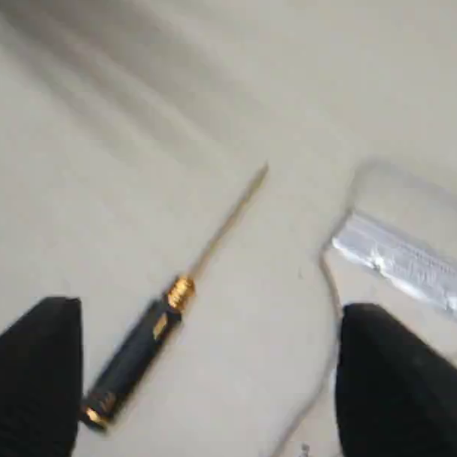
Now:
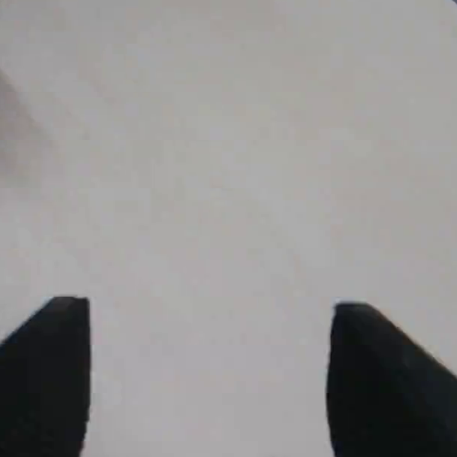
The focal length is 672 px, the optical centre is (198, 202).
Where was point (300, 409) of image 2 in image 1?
[266, 135]
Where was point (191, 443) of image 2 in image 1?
[176, 172]
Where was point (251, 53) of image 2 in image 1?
out of view
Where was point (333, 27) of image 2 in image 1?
out of view
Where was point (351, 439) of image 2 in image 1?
on the gripper
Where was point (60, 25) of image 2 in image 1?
out of view
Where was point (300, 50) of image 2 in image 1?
out of view
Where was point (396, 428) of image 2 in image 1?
on the gripper
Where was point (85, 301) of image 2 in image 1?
on the gripper
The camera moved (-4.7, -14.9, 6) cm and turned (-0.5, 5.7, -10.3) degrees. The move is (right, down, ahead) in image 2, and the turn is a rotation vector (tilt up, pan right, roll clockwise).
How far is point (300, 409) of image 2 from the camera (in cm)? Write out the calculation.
Match in image 1: (266, 135)
Lens distortion: small
Without the rotation = (266, 135) rotated by (0.5, -5.7, 10.3) degrees = (211, 137)
Parallax in y = 137 − 409 = -272 px
Pixels from centre = 137 − 202 = -65 px
Depth = (focal length × move down − pixels from centre × move ahead) / parallax = (672 × (-14.9) − (-65) × 6) / (-272) = (-10012.8 − (-390)) / (-272) = -9622.8 / (-272) = 35.4 cm
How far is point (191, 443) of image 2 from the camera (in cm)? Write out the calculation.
Match in image 1: (176, 172)
Lens distortion: small
Without the rotation = (176, 172) rotated by (0.5, -5.7, 10.3) degrees = (115, 156)
Parallax in y = 156 − 443 = -287 px
Pixels from centre = 156 − 202 = -46 px
Depth = (focal length × move down − pixels from centre × move ahead) / parallax = (672 × (-14.9) − (-46) × 6) / (-287) = (-10012.8 − (-276)) / (-287) = -9736.8 / (-287) = 33.9 cm
